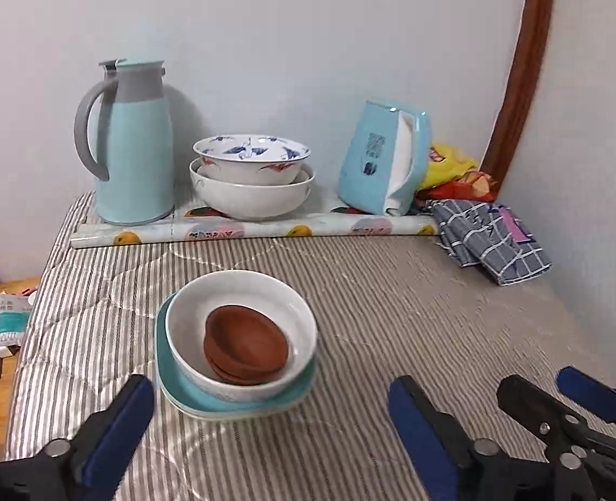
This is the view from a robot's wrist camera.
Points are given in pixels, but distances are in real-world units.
As the crow flies, point [272, 433] to point [210, 69] is 21 inches.
From point [256, 75] to point [391, 430] it is 22 inches.
In this image, the depth of point [391, 430] is roughly 11 inches.
Between point [243, 20] and point [272, 433], the one lying at greater depth is point [243, 20].
A string stretched from point [289, 245] to point [327, 470] would measure 12 inches.
The z-distance from the camera to point [327, 470] is 9 inches.
The camera is separated from point [210, 69] by 19 inches.
Point [256, 75] is at a depth of 20 inches.
